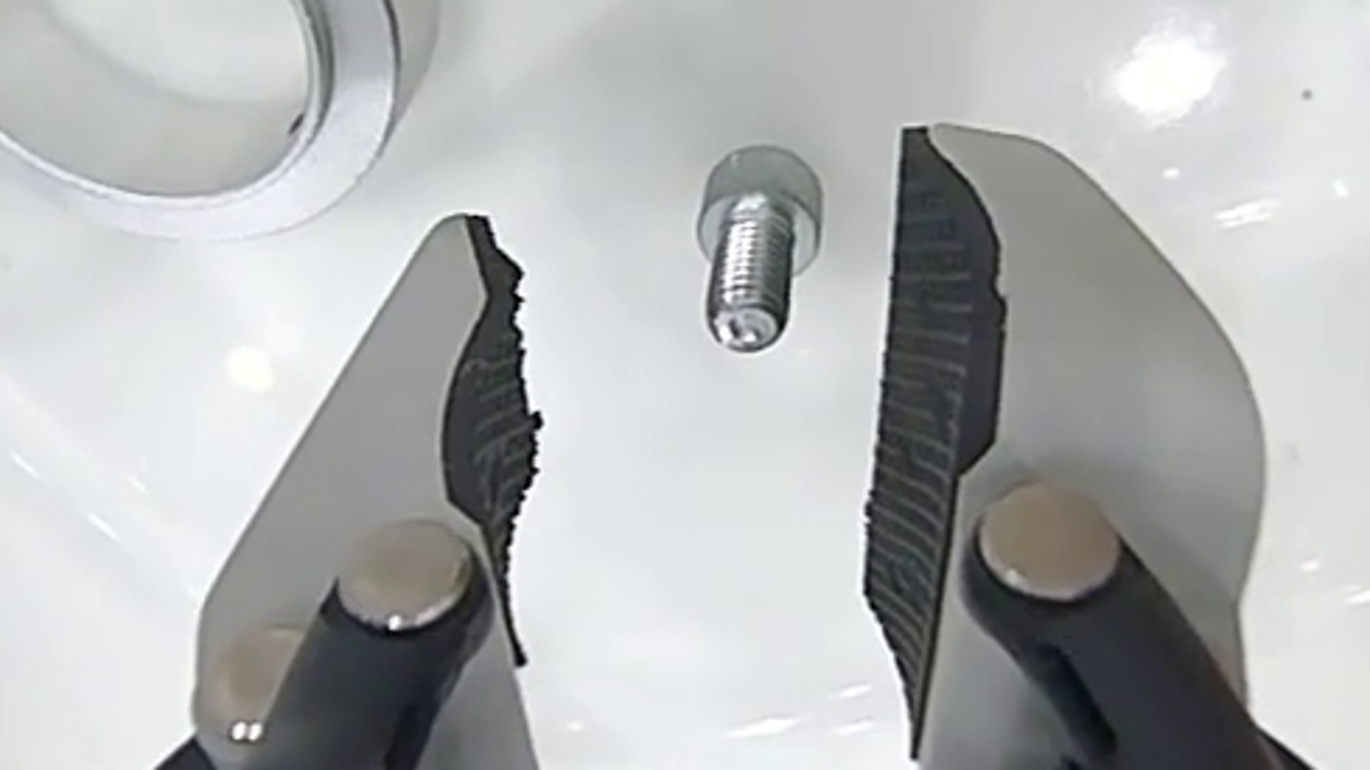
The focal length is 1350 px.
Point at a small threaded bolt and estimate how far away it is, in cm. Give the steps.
Pixel: (757, 203)
Opposite edges: (759, 149), (759, 348)
Apparent size = 348 - 149 = 199 px
True size ~ 2.1 cm
Depth = focal length * true size / apparent size = 1350 * 2.1 / 199 = 14.2 cm
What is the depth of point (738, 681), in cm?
19.8
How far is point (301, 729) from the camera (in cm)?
7.6
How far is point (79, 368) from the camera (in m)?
0.16
